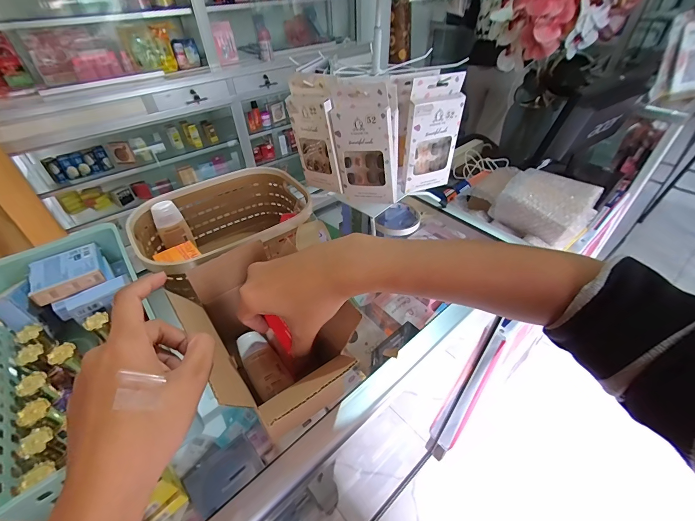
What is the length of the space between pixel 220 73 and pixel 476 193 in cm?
134.5

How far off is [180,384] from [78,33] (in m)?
1.88

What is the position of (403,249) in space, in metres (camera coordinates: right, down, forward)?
(0.043, -0.009, 0.245)

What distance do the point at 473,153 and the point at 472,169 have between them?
0.05 metres

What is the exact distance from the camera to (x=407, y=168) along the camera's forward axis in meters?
0.42

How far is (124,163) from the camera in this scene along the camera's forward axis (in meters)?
1.47

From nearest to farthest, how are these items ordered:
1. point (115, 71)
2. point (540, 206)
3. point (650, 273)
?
point (650, 273) < point (540, 206) < point (115, 71)

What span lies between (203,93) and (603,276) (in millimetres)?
1682

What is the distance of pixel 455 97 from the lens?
380 millimetres

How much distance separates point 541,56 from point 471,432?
1.24 metres

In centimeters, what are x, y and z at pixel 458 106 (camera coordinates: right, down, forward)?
(13.3, -18.4, 38.3)

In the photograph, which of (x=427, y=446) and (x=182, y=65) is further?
(x=182, y=65)

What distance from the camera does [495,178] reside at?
2.570ft

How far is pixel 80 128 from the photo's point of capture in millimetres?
1325

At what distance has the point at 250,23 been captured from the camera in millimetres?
1865

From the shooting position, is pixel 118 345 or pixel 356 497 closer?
pixel 118 345

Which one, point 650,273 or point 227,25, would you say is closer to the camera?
point 650,273

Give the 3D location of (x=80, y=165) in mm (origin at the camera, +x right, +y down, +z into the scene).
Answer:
(-1134, -404, 1359)

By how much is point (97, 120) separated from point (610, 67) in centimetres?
197.1

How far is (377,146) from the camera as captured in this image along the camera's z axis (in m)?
0.38

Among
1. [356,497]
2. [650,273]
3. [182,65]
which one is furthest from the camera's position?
[182,65]

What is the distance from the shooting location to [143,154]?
1.48 metres

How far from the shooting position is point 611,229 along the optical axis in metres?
1.03
